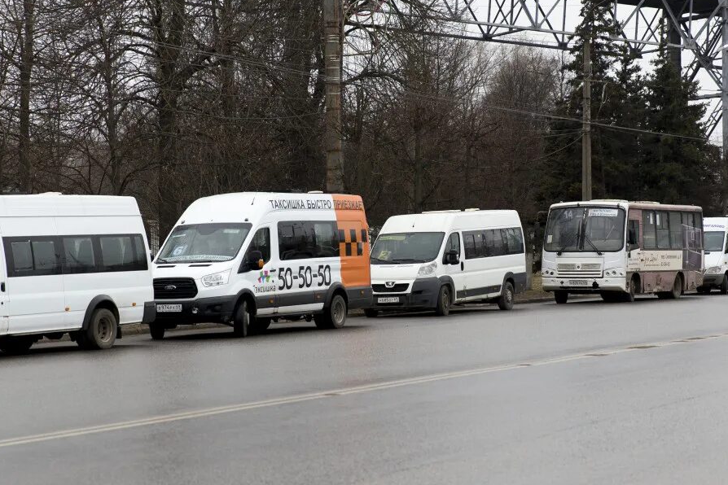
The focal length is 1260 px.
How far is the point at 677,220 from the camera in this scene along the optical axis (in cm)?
3865

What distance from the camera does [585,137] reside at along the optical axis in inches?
1547

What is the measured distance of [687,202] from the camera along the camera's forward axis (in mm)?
60836

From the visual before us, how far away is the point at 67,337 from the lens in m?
22.0

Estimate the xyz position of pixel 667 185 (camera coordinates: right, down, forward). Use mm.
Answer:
(14350, -2678, 59205)

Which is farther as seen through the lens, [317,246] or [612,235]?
[612,235]

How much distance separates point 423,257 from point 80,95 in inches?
338

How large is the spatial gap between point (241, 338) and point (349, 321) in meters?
5.73

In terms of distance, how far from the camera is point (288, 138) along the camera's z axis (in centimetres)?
3445

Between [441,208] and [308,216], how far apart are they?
57.1ft

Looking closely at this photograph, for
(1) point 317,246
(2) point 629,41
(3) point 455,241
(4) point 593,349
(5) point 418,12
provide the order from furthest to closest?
(2) point 629,41
(5) point 418,12
(3) point 455,241
(1) point 317,246
(4) point 593,349

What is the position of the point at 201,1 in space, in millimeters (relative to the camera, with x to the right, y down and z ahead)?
(-4098, -6093, 31803)

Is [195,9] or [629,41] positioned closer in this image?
[195,9]

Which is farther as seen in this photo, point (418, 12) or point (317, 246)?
point (418, 12)

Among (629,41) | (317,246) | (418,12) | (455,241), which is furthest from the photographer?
(629,41)

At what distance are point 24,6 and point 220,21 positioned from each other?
6.04 meters

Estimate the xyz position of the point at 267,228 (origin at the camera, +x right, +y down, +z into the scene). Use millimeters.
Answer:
(-1729, -256, 22587)

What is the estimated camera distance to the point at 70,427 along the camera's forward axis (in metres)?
10.4

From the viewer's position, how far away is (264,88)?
33.0 m

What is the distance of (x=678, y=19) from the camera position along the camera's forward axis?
189 ft

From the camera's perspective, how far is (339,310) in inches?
967

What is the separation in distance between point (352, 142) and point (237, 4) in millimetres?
5599

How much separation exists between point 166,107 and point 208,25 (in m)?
2.73
